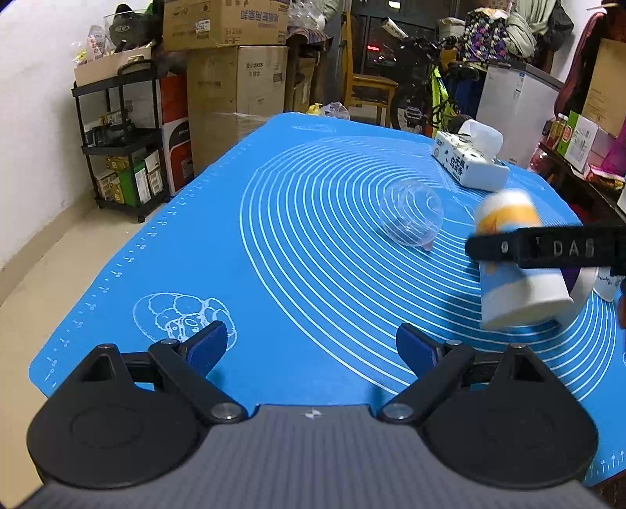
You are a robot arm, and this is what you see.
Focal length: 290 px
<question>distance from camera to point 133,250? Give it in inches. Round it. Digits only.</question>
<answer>9</answer>
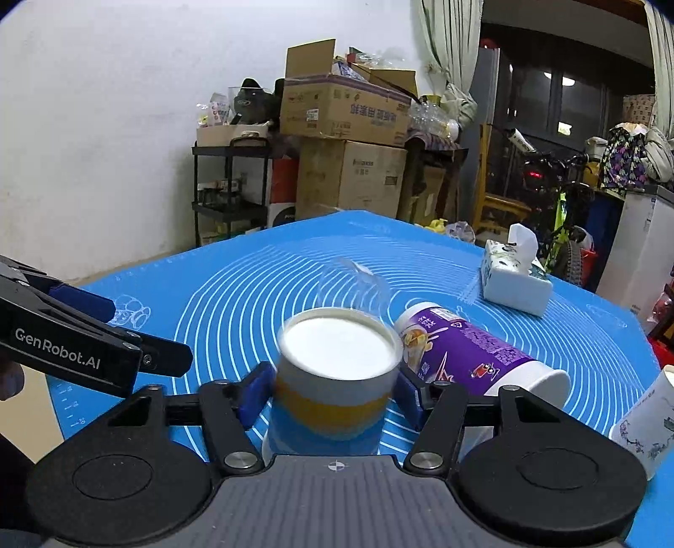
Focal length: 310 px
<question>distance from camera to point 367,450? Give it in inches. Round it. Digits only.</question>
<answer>5</answer>
